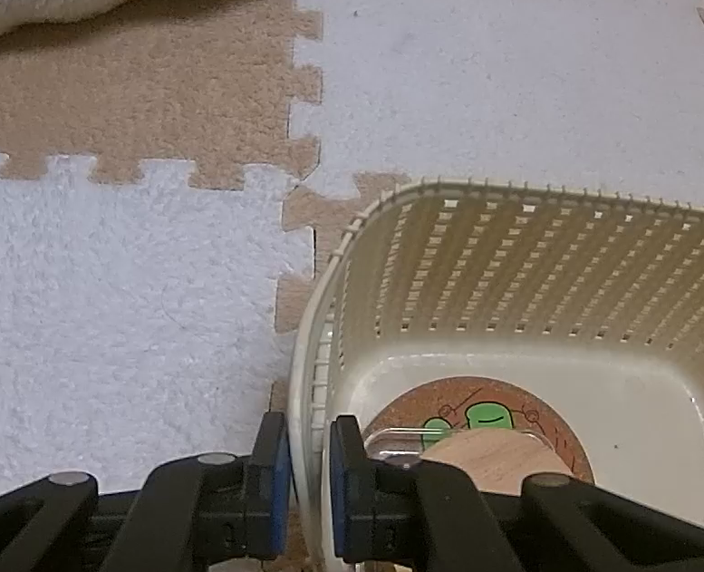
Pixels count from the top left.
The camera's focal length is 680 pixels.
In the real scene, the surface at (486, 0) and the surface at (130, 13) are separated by twenty-one centimetres, point to point.
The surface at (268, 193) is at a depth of twenty-nine centimetres.
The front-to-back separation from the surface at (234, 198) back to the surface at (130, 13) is five centimetres.
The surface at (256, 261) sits twenty-eight centimetres from the camera.
